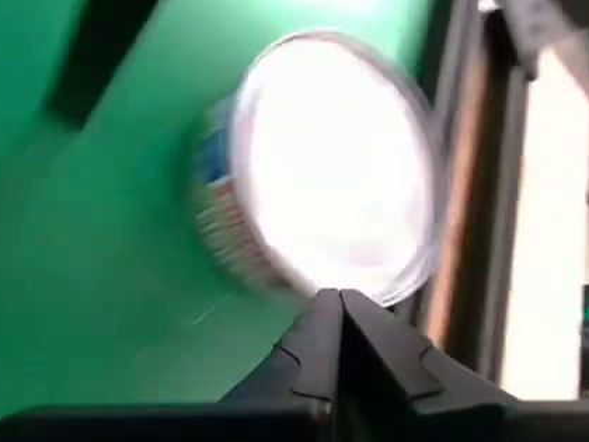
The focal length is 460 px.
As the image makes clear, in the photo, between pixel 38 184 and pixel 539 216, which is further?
pixel 539 216

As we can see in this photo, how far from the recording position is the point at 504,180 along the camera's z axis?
26.9 cm

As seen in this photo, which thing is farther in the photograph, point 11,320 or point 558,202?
point 558,202

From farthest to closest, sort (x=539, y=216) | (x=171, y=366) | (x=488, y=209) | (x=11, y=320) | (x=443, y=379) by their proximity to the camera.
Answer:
(x=539, y=216) > (x=488, y=209) > (x=171, y=366) > (x=11, y=320) > (x=443, y=379)

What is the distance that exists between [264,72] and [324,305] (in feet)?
0.235

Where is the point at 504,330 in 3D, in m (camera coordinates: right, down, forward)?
(0.114, 0.060, 0.244)

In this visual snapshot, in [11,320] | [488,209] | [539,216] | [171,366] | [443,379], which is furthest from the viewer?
[539,216]

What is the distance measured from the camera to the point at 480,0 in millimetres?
279

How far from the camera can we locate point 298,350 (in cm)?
7.3

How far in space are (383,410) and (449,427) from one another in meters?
0.024

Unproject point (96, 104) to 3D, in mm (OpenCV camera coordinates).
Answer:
(-58, -34, 134)

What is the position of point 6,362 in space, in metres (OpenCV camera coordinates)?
(-0.071, 0.035, 0.111)

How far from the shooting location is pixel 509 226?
0.267 metres

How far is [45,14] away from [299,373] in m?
0.128

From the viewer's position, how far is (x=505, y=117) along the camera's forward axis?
0.284m

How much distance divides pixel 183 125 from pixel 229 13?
54 millimetres

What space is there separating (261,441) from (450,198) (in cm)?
22.0

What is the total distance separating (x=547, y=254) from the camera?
0.992ft

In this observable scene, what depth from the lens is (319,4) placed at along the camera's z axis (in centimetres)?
20.6

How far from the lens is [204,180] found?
5.38 inches

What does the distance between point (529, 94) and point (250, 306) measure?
0.265 metres

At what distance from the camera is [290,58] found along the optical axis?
138 millimetres

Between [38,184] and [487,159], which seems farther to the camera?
[487,159]
